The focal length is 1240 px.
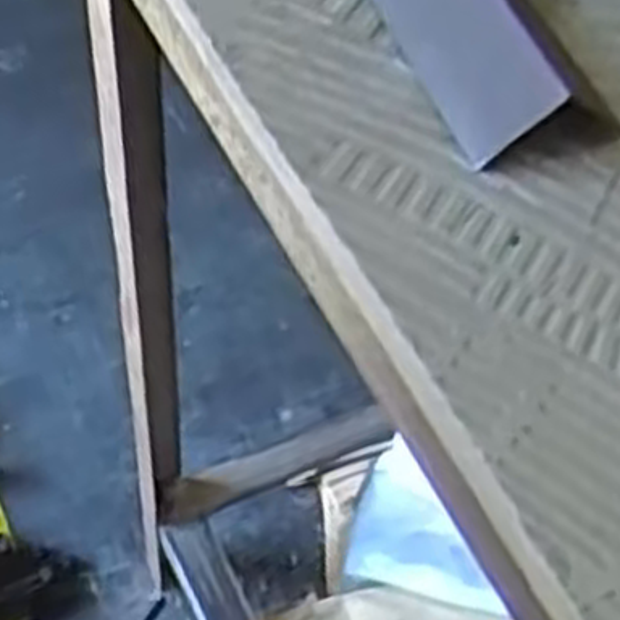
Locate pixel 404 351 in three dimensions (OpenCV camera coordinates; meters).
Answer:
(0.025, 0.011, 0.328)

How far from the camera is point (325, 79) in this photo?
1.249 feet

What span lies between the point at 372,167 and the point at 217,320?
0.966 meters

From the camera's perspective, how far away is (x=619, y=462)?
1.027 feet

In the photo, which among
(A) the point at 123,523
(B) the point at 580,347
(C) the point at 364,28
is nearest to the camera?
(B) the point at 580,347

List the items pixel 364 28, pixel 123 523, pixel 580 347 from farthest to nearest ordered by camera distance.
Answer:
1. pixel 123 523
2. pixel 364 28
3. pixel 580 347

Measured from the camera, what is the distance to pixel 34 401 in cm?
124.8

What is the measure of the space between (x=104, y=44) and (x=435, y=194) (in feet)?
0.945

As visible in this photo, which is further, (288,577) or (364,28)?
(288,577)

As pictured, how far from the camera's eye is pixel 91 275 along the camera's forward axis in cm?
133.5

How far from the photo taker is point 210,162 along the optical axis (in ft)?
4.610

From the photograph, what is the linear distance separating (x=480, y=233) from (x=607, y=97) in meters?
0.071

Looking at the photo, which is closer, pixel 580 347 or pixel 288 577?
pixel 580 347

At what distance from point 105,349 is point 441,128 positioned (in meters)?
0.938

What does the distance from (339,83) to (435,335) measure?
0.094 m

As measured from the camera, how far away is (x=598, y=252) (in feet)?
1.151

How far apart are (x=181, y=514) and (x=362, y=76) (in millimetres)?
689

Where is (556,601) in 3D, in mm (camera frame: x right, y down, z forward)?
(57, 67, 294)

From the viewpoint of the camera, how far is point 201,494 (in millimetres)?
1030

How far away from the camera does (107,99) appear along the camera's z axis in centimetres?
63.1

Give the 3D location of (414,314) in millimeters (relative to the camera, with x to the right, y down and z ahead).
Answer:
(28, 1, 333)

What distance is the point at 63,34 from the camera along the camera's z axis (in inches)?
61.39

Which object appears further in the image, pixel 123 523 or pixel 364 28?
pixel 123 523
